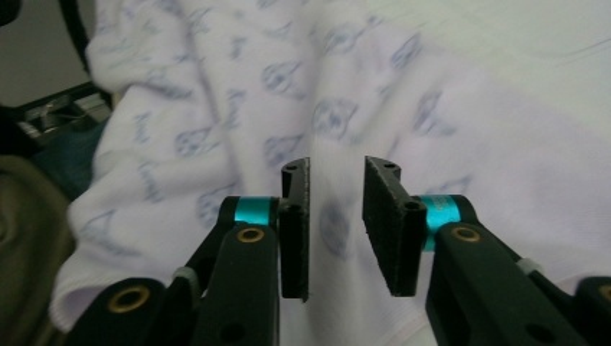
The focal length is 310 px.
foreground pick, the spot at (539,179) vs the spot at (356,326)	the spot at (356,326)
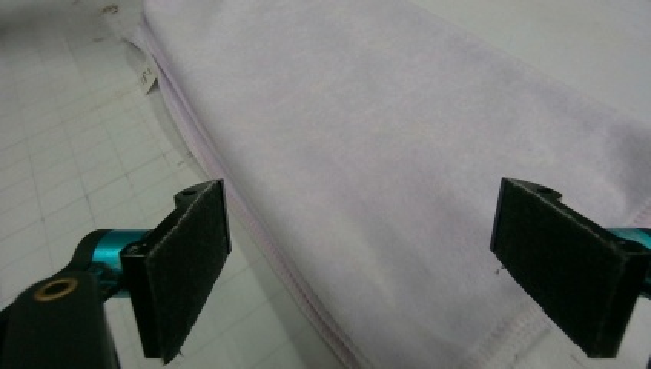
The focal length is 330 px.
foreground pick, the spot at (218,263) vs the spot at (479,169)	the spot at (218,263)
